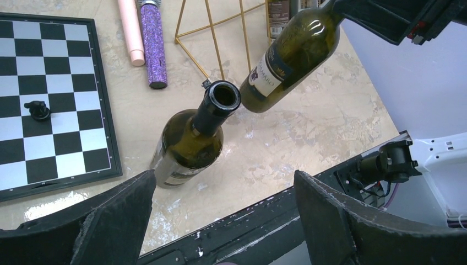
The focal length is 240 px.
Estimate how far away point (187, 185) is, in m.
0.444
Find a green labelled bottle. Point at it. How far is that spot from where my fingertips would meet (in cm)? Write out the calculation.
Where the fingertips would meet: pixel (224, 173), depth ≈ 14.8 cm
Green labelled bottle: pixel (189, 149), depth ≈ 26.1 cm
Forward = object depth − fingertip depth = 26.1 − 14.8 = 11.3 cm
Right of the fingertips ≈ -4.5 cm
Down from the fingertips ≈ -0.8 cm
Distance = √(forward² + right² + down²) = √(11.3² + (-4.5)² + (-0.8)²) = 12.2 cm
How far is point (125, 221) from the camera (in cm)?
10.2
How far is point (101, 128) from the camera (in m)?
0.397
